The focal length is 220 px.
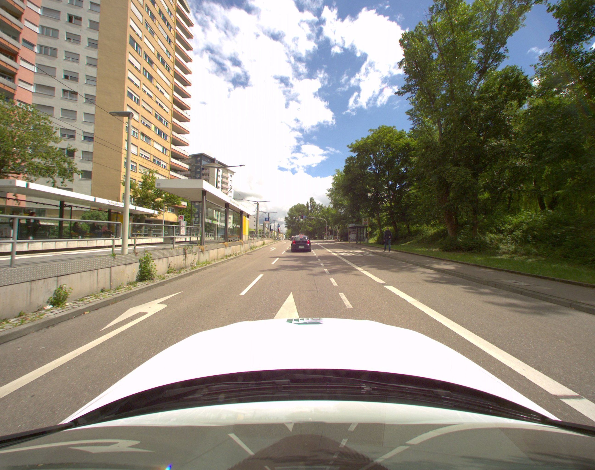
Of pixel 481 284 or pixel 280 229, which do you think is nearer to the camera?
pixel 481 284

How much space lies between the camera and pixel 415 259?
467 inches

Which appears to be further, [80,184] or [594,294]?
[80,184]

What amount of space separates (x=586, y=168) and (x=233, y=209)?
1877cm

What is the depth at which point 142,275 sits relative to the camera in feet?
22.2

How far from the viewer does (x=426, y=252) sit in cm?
1437

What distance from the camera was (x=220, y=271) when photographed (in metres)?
9.20

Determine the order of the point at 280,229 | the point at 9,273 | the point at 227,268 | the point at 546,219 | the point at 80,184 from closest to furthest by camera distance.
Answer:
1. the point at 9,273
2. the point at 227,268
3. the point at 546,219
4. the point at 80,184
5. the point at 280,229

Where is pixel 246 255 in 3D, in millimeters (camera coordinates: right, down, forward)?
(-3926, 1564, 15916)

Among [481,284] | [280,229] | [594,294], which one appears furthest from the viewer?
[280,229]

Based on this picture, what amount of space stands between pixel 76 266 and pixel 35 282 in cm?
73

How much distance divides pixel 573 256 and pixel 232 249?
18166 millimetres

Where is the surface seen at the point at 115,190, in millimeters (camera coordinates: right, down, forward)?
(-27685, -6291, 33128)

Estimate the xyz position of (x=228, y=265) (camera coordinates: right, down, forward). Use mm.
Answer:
(-3667, 1570, 11227)

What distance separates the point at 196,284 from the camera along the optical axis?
692 centimetres

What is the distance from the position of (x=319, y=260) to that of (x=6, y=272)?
10926 mm

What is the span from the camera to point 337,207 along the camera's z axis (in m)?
40.3

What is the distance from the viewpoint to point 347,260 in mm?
12675

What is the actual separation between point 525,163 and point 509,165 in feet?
2.65

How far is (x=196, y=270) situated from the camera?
9.08 meters

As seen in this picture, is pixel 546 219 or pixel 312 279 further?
pixel 546 219

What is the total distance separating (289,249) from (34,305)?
60.5 ft

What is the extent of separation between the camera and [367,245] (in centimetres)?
2542
